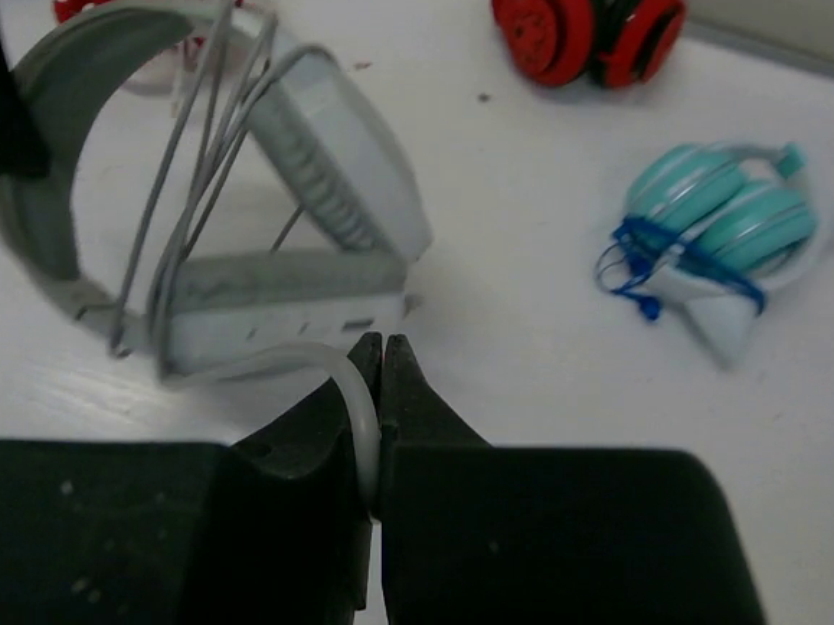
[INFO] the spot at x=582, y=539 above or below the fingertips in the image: below
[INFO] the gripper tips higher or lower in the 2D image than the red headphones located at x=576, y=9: lower
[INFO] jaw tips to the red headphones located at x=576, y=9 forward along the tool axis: 0.361 m
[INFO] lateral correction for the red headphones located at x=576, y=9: right
